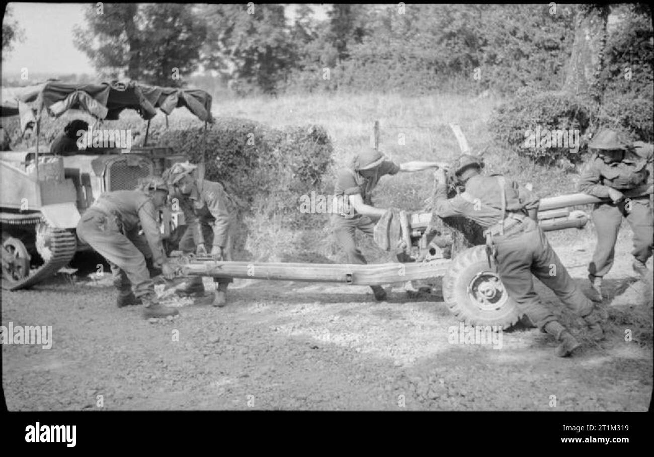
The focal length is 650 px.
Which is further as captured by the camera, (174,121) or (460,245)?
(174,121)

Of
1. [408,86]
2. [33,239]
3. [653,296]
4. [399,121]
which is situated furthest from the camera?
[408,86]

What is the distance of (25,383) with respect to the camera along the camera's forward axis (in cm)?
555

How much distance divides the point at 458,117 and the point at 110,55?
1473 cm

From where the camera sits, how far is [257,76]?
73.5ft

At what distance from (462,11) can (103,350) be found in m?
14.2

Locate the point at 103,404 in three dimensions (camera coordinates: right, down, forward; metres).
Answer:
(-1.70, 1.35, 4.98)

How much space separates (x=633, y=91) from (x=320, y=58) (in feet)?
36.2

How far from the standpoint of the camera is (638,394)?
4773 mm

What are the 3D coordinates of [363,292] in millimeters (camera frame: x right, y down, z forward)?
(454, 782, 8023)

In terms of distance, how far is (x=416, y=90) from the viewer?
16406mm

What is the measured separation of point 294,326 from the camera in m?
6.76

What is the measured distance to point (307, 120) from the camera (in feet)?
47.1

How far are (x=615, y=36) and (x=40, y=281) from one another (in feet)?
36.3

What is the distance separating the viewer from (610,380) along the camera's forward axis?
502 cm

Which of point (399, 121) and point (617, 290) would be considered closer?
point (617, 290)

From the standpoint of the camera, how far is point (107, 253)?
7.26m

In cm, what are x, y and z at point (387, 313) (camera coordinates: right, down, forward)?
(65, 91, 697)

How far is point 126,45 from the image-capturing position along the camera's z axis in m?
23.3

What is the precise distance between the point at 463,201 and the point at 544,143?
556 cm

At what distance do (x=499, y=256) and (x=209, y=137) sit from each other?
6595 millimetres

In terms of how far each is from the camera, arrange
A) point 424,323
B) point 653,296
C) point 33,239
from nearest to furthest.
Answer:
point 653,296, point 424,323, point 33,239

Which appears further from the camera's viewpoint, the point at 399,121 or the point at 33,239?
the point at 399,121
